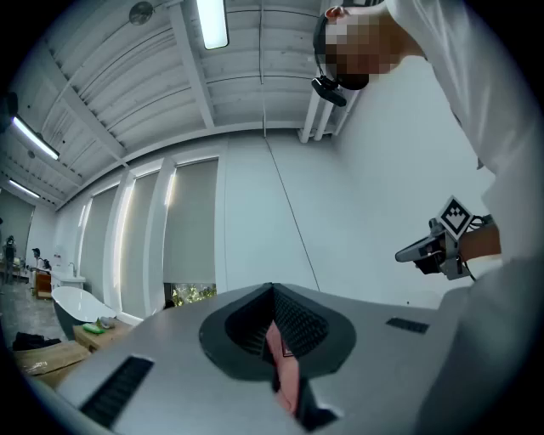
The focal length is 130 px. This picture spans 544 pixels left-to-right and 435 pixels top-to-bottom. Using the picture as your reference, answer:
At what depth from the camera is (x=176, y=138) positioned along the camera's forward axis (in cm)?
137.1

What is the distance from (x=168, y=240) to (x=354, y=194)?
231.1 cm

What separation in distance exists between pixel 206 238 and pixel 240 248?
493mm

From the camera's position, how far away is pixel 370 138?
3.310ft

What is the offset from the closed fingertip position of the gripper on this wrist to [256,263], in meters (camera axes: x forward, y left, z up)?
(0.970, 0.130, -0.351)

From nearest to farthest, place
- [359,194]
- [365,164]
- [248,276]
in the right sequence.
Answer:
[248,276], [365,164], [359,194]

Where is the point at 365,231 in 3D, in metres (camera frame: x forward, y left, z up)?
(1.190, -1.030, -0.149)

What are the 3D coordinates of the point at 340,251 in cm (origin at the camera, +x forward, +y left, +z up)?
(111.9, -67.3, -32.9)

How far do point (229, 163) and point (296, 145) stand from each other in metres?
0.902

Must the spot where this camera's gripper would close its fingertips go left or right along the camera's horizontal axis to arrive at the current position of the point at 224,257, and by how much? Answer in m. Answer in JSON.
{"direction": "left", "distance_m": 0.412}

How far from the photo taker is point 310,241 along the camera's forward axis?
114.9cm

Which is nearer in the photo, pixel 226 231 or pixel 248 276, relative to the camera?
pixel 248 276

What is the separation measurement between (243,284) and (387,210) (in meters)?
1.501

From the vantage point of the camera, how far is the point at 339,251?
1119 mm

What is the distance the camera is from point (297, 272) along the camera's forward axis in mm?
1058

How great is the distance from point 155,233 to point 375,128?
103.30 inches

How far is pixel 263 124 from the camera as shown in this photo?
1447 millimetres

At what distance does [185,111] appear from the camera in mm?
1225

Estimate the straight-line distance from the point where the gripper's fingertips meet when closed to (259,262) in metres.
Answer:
1.038

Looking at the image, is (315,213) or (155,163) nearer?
(315,213)

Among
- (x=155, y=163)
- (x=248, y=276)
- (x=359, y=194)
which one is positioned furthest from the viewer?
(x=155, y=163)

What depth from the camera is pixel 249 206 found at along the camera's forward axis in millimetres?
1260

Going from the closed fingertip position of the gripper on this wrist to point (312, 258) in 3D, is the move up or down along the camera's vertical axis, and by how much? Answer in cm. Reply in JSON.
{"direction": "down", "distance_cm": 31.8}

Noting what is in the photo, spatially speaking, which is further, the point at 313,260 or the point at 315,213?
the point at 315,213

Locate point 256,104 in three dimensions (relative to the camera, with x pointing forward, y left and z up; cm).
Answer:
(133.1, 18.1, 147.4)

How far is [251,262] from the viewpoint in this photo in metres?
1.085

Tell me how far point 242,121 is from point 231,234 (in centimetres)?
141.4
